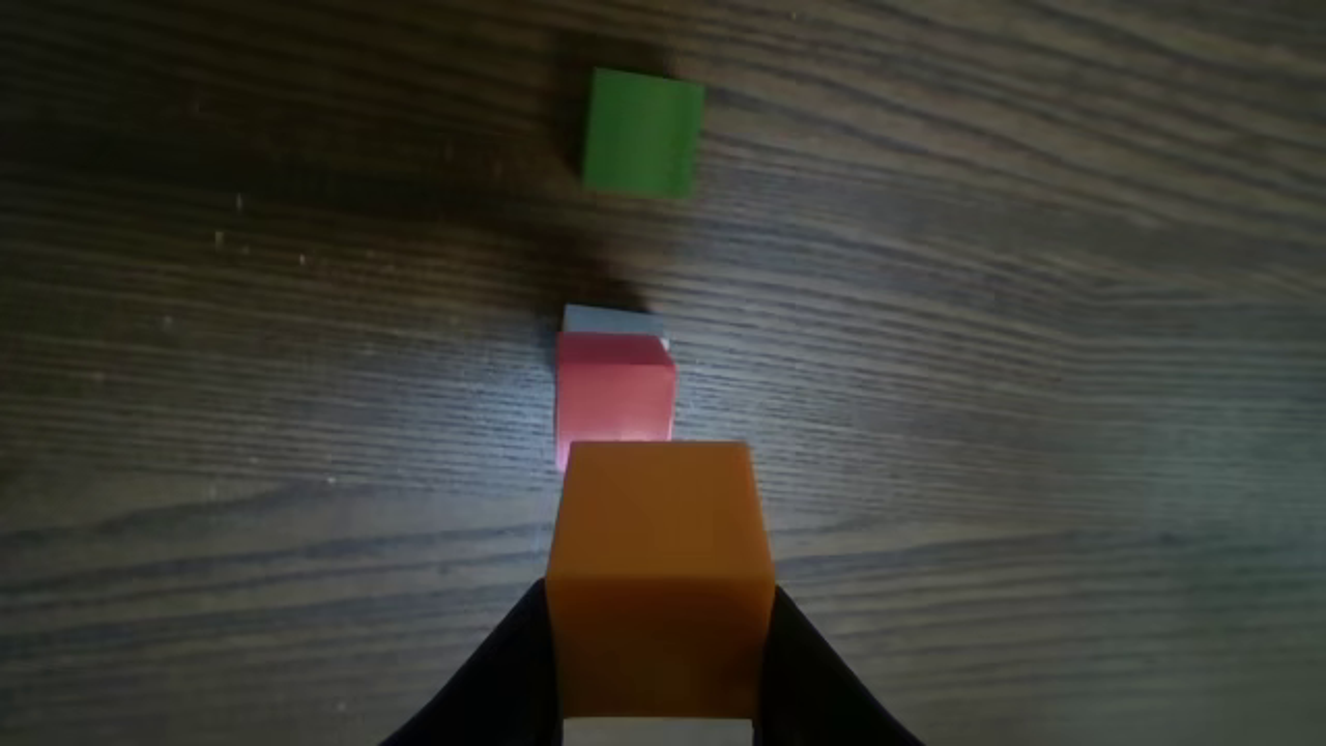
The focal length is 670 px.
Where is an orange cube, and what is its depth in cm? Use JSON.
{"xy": [657, 543], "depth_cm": 8.2}
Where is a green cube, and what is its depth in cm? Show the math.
Position in the image: (641, 135)
Edges: (629, 193), (645, 74)
Span in pixels = sqrt((645 - 629)^2 + (193 - 74)^2) = 120 px
True span: about 2.7 cm
Depth = focal length * true span / span in pixels = 670 * 2.7 / 120 = 15.1 cm
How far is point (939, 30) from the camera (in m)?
0.19
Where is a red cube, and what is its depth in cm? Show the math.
Position in the image: (618, 394)
Edges: (556, 400), (674, 400)
Span in pixels = 674 - 556 = 118 px
True span: about 2.6 cm
Depth = focal length * true span / span in pixels = 670 * 2.6 / 118 = 14.8 cm
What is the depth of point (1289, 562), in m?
0.27
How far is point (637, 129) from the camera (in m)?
0.16
